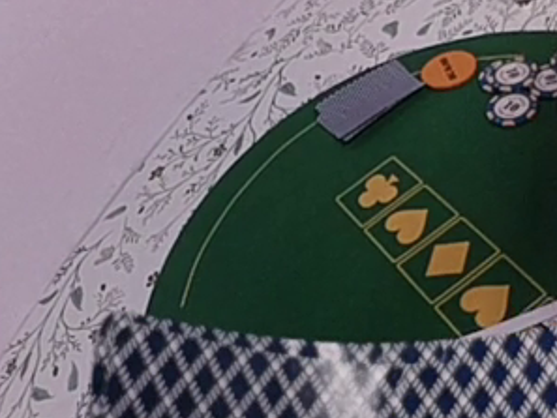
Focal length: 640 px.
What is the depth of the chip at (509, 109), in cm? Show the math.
Real span ≈ 3.6 cm
Edges: (488, 109), (535, 109)
Span in pixels = 535 - 488 = 47 px
Distance = focal length · real span / span in pixels = 640 · 3.6 / 47 = 49.0 cm
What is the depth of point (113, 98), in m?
0.595
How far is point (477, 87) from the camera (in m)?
0.491
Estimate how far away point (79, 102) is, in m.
0.565
